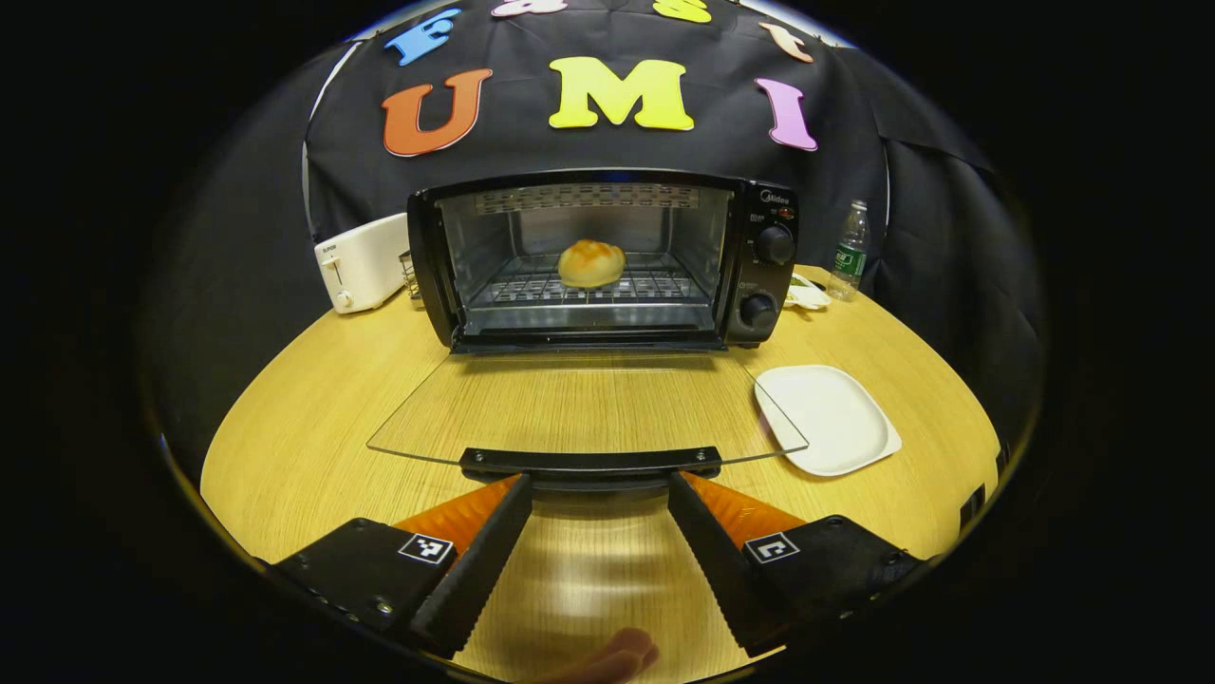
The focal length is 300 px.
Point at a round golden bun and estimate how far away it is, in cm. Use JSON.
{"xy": [592, 259], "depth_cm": 28.3}
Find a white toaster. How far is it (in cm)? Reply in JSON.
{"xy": [356, 255], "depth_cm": 33.6}
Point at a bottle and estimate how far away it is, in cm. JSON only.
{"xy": [850, 250], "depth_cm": 34.9}
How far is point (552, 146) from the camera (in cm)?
50.5
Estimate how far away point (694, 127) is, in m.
0.483
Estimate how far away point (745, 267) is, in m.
0.220
